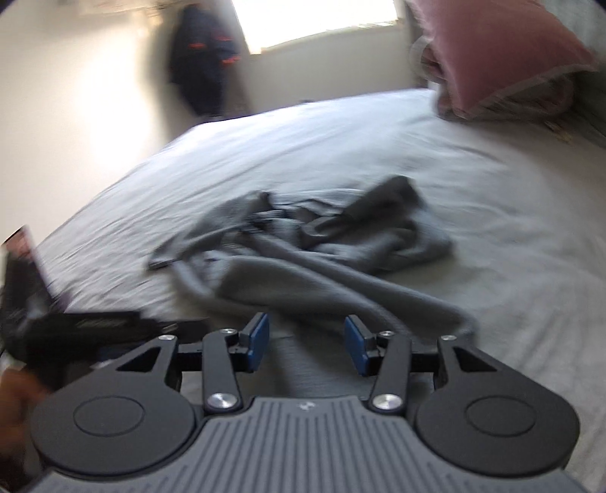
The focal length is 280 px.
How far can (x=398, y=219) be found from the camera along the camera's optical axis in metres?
0.31

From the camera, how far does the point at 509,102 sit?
1.728 ft

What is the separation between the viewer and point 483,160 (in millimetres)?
407

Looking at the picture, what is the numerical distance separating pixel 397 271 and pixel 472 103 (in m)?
0.52

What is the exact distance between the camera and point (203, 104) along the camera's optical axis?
2.00m

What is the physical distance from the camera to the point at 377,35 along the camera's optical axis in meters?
1.65

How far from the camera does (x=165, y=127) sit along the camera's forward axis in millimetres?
1964

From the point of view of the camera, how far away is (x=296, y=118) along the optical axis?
1052mm

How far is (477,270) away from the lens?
0.786 feet

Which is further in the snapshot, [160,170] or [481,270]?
[160,170]

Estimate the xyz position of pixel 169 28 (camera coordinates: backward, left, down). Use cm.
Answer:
(-171.3, 124.0, -201.6)

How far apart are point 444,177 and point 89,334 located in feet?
1.53

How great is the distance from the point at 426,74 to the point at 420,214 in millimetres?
634

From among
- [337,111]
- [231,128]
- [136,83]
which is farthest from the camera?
[136,83]

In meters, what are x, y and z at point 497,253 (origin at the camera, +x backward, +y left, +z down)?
(-0.247, -0.201, 0.002)

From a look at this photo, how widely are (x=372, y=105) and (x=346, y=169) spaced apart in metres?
0.62

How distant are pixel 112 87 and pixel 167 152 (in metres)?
0.95

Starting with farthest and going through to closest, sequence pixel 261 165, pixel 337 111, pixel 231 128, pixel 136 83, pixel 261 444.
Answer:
1. pixel 136 83
2. pixel 231 128
3. pixel 337 111
4. pixel 261 165
5. pixel 261 444

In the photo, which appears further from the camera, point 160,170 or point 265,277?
point 160,170

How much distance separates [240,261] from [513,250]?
28.5cm

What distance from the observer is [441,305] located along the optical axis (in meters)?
0.20

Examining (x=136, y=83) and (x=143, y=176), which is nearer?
(x=143, y=176)

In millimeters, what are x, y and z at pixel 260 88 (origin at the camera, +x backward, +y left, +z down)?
(-2210, 412, -1457)
